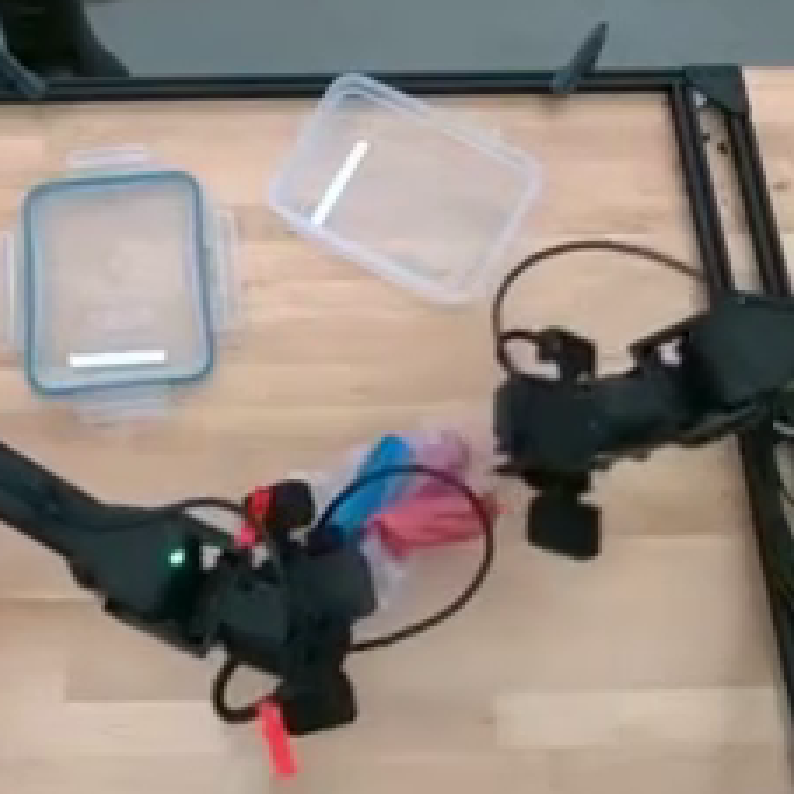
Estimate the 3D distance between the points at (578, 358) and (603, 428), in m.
0.179
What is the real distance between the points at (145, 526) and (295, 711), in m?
0.217
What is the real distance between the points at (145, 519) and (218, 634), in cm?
9.2
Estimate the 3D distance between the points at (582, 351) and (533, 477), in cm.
11.5
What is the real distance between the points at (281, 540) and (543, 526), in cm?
20.4
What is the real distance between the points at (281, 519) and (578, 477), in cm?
23.8
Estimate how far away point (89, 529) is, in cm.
72.1
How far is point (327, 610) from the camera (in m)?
0.740
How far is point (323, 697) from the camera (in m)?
0.822
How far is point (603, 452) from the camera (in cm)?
76.1
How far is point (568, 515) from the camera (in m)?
0.856
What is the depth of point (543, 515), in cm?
85.4
